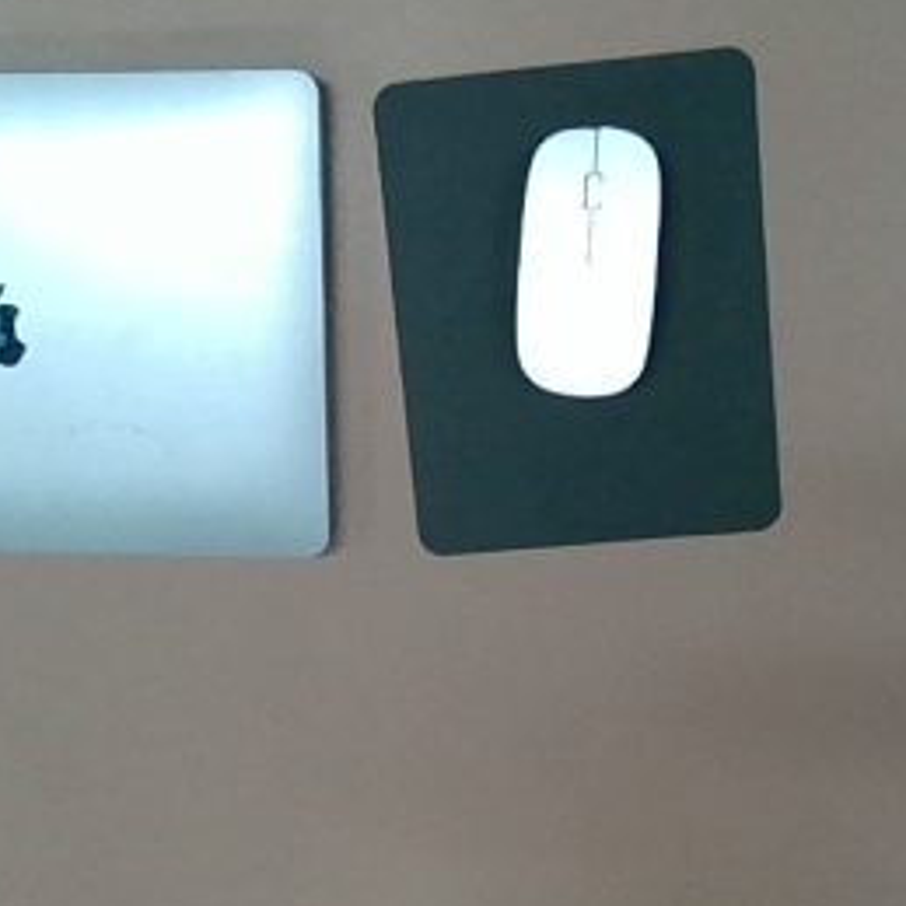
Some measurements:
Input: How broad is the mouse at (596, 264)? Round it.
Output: 6 centimetres wide.
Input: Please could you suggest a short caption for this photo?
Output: Mouse on a pad beside a laptop
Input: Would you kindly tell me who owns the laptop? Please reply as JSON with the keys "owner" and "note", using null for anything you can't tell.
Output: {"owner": null, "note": "The photo does not show who owns the laptop, so I can't tell."}
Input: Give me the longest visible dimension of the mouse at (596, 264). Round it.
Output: Probably 11 centimetres.
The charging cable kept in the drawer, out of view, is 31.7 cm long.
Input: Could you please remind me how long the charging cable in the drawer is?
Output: The charging cable in the drawer is 31.7 cm long.
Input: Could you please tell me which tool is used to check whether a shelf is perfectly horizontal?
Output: A spirit level
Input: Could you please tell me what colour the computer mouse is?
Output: The computer mouse is white.
